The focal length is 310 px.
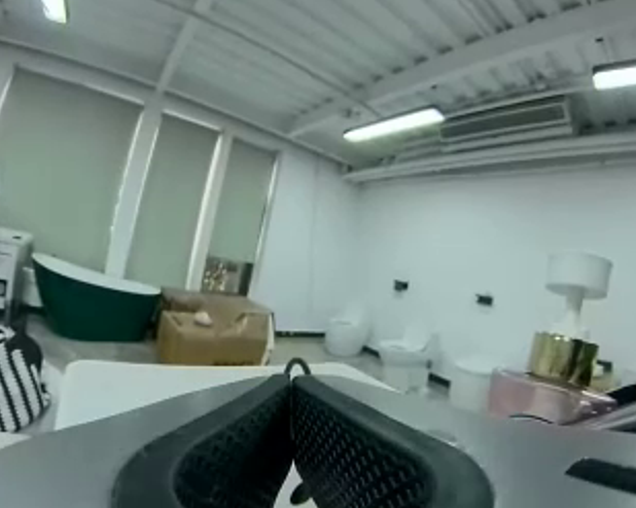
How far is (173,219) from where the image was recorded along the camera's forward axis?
3222 millimetres

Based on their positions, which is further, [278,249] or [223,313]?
[278,249]

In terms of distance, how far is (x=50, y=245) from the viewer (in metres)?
2.457

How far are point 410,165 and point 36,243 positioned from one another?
4.137m

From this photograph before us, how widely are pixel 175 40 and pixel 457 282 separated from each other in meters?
3.719

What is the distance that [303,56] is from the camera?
90.89 inches

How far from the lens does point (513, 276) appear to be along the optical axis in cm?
290.6

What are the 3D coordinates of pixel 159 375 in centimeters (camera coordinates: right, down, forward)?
(-63.1, 50.9, 113.6)

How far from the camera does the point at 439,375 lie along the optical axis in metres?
3.350

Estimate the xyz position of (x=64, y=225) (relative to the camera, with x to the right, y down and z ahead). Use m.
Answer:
(-2.547, -0.247, 2.535)

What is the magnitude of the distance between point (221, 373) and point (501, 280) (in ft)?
9.319

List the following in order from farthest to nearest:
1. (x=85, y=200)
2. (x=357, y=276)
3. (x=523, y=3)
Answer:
(x=357, y=276), (x=85, y=200), (x=523, y=3)

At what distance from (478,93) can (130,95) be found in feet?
11.476

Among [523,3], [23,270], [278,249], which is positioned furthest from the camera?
[278,249]

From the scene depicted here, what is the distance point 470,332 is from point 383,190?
2.175 meters

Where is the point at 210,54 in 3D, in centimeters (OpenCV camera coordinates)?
(-93.4, -179.6, 234.7)

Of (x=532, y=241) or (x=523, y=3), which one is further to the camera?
(x=532, y=241)

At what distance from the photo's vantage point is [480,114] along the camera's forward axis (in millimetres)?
2545

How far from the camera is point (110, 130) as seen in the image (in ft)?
8.867

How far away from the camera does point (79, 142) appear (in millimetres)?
2527

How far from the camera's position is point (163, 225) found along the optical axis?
3.153m

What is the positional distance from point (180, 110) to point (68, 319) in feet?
8.181

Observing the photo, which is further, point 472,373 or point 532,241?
point 532,241
